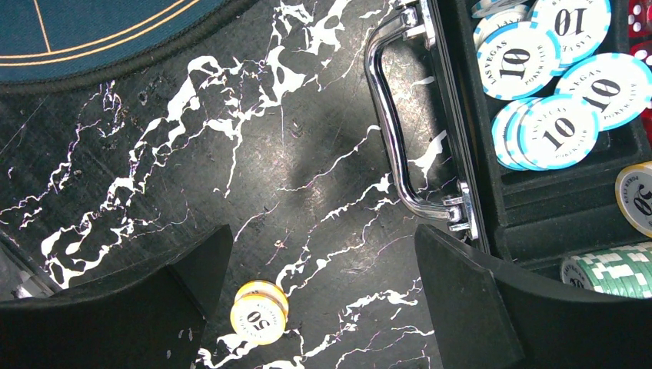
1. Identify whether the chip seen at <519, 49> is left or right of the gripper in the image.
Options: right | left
right
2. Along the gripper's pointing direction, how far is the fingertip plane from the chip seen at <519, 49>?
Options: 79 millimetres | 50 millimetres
79 millimetres
